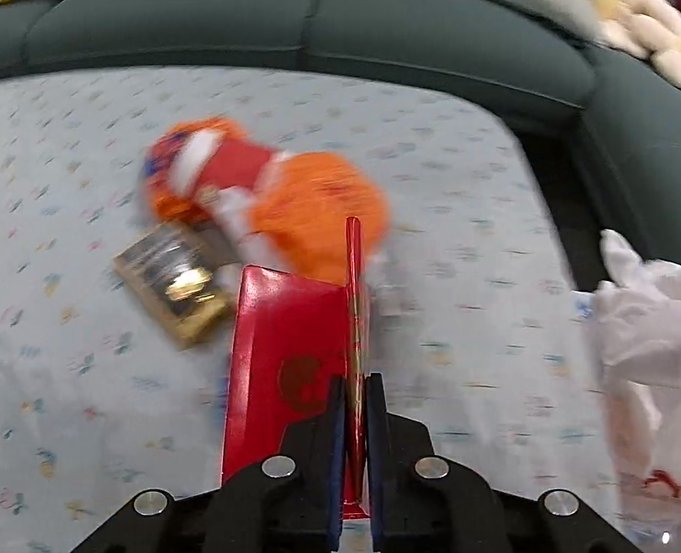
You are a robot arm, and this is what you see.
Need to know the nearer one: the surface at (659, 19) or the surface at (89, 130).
the surface at (89, 130)

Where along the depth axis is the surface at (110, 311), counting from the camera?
25.9 centimeters

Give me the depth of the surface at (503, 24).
80.5 centimeters

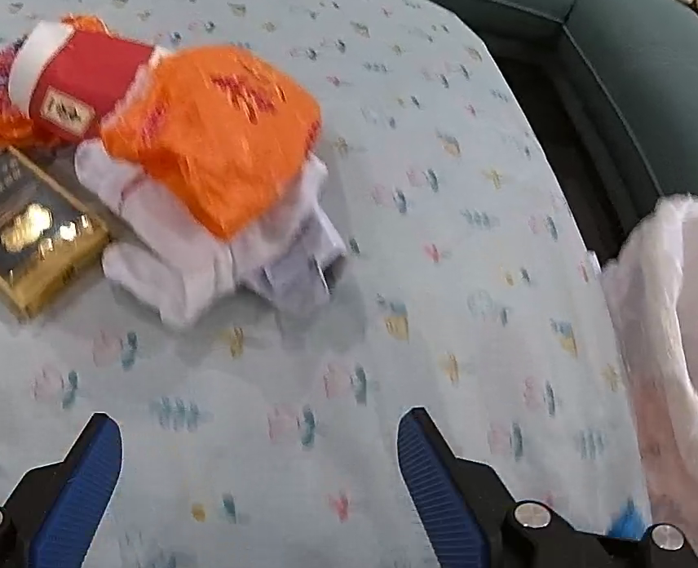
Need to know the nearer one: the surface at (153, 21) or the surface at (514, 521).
the surface at (514, 521)

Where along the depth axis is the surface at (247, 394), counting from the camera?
19.4 centimeters

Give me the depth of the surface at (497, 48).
92.4 centimeters

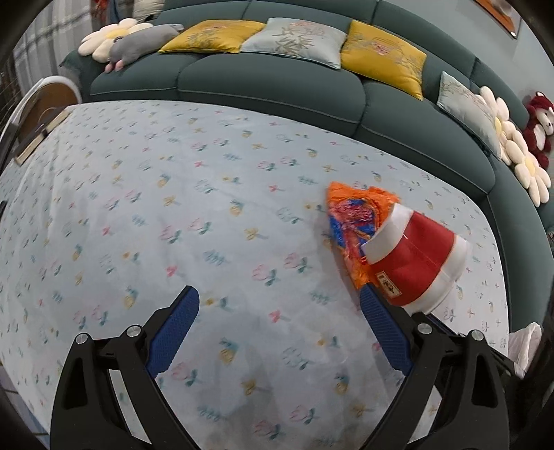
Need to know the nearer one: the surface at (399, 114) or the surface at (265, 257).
the surface at (265, 257)

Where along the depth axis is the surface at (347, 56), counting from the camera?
67.8 centimeters

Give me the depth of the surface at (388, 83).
66.9 centimeters

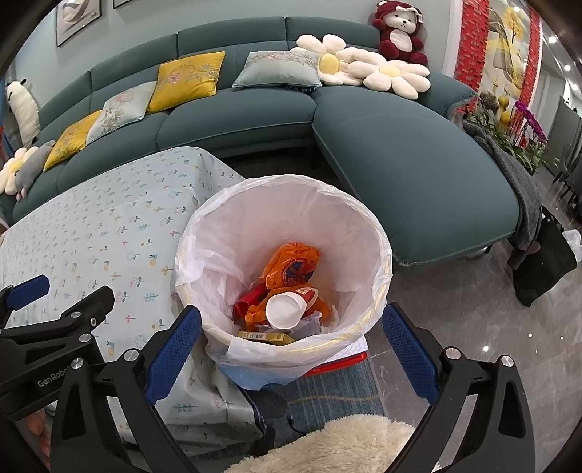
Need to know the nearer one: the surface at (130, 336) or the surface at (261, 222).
the surface at (130, 336)

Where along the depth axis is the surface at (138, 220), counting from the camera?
31.4 centimeters

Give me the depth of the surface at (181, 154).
44.7 centimeters

